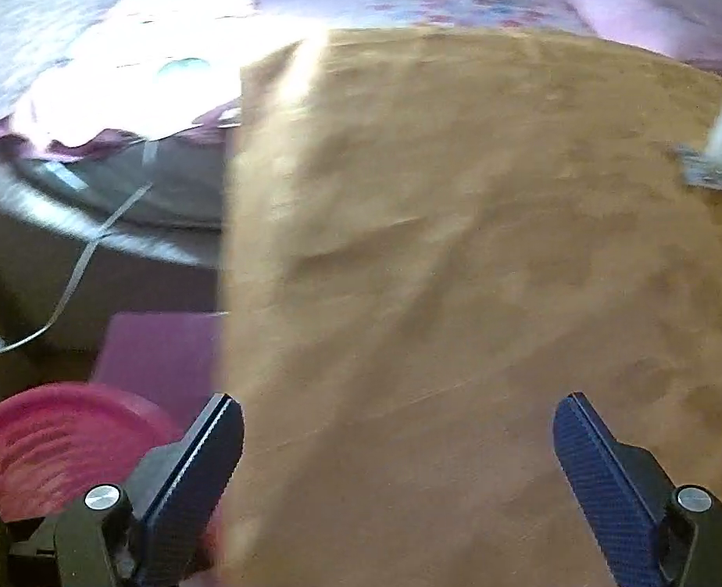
Input: Less than 100 mm between the lens and the point at [280, 83]?
Output: no
Input: How far is the pink trash basket at [30, 463] from me, looking through this camera? Measure in millimeters. Number only.
Output: 222
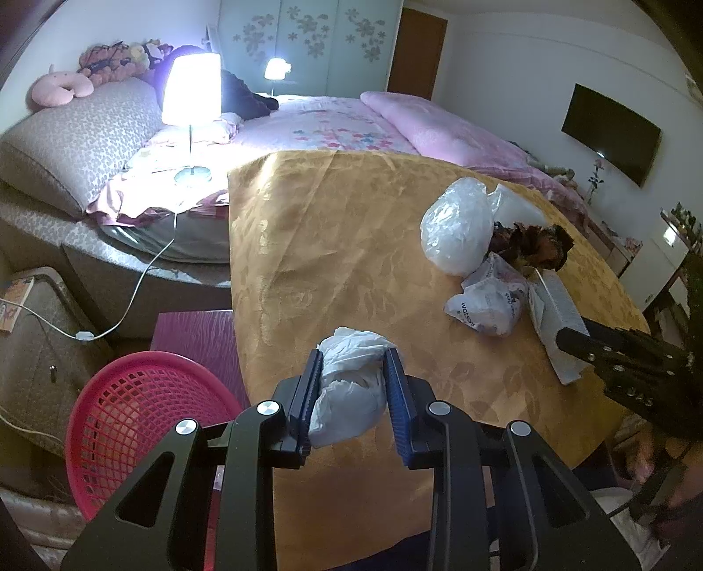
Input: Less than 400 mm between the lens and the counter at [317, 245]?
Output: yes
Input: How far is the point at [481, 94] from me, looking through this camera? Measure in millimeters. Number only.
Output: 2425
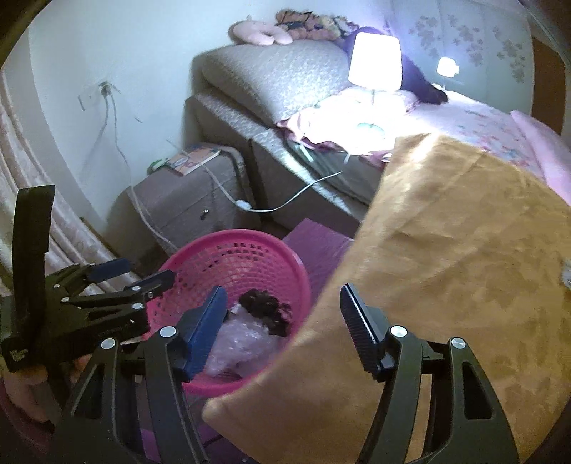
Input: Less than 200 mm between the lens and the point at [138, 289]?
Output: yes
Input: How far is the point at [211, 404] from me, looking through this camera? Measure in millimeters. Number only.
Output: 129
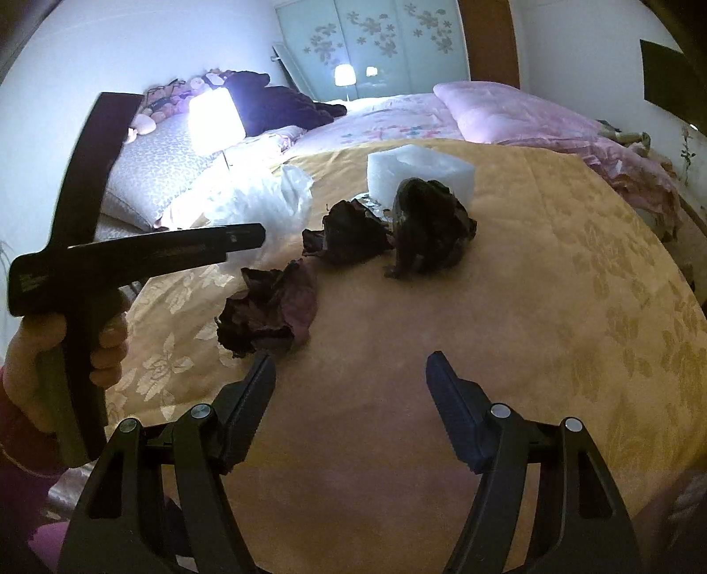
Input: Less than 200 mm between the lens and the black bag at [433, 230]?
Output: yes
Input: How far is the point at [159, 312] from me, looking through this camera? Measure in millimeters. Number only.
Output: 208
